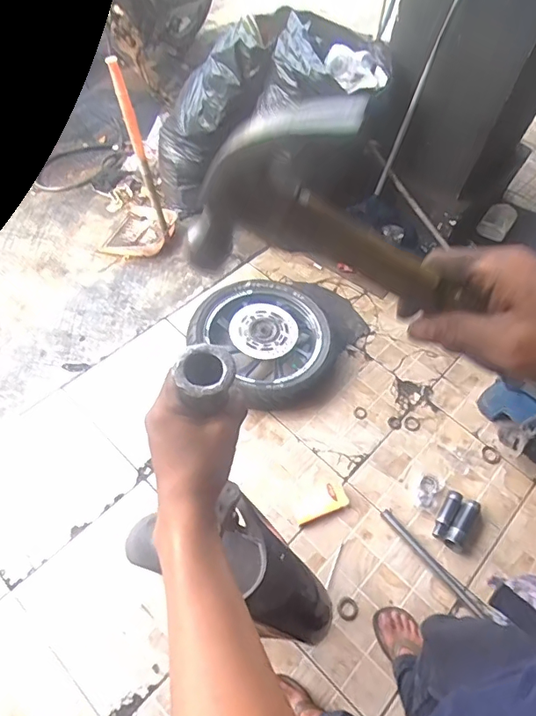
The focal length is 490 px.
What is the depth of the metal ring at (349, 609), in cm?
125.0
